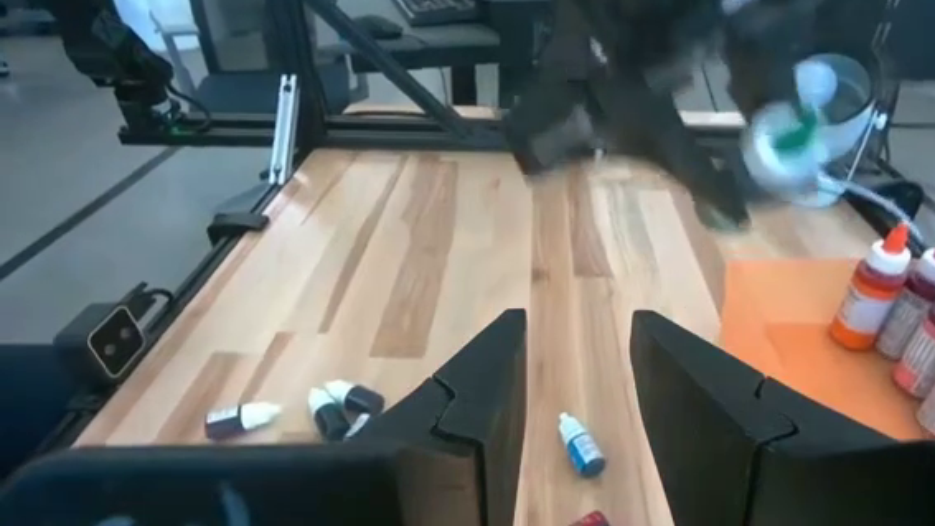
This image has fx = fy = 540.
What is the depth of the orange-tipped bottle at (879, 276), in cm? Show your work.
Physical size ≈ 11.5 cm
Edges: (844, 346), (906, 224)
Apparent size = sqrt((906 - 844)^2 + (346 - 224)^2) = 137 px
Distance from the camera = focal length * physical size / apparent size = 540 * 11.5 / 137 = 45.3 cm
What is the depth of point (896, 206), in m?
0.626
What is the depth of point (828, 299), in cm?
47.2
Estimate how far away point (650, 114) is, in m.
0.238
